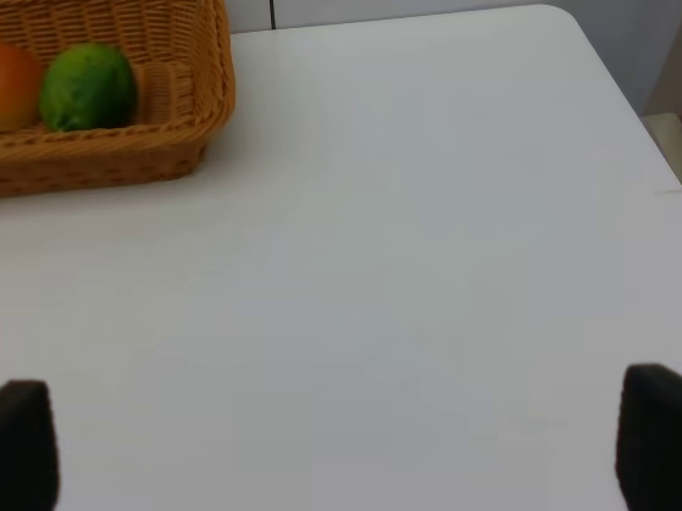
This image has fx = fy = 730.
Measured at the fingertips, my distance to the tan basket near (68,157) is 38.4 cm.
